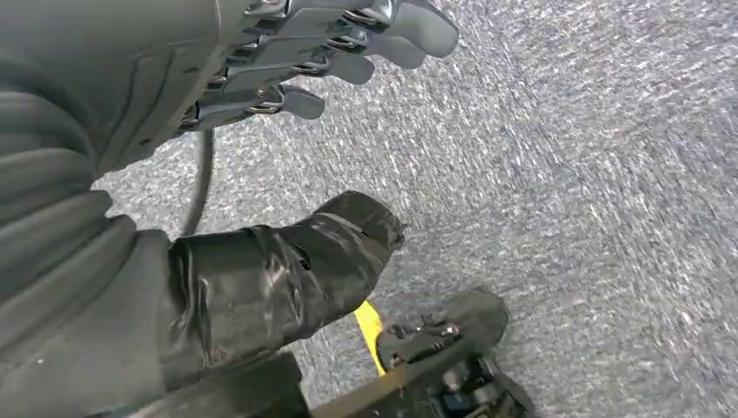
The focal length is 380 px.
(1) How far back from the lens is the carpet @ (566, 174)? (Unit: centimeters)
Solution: 34.9 centimeters
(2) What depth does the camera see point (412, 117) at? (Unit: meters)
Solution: 0.377 meters
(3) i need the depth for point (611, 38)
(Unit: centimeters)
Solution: 33.1 centimeters
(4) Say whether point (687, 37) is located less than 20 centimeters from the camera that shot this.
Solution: no
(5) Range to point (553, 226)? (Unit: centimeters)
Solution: 35.5 centimeters
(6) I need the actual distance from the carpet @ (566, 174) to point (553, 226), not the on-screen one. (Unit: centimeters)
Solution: 5.0 centimeters
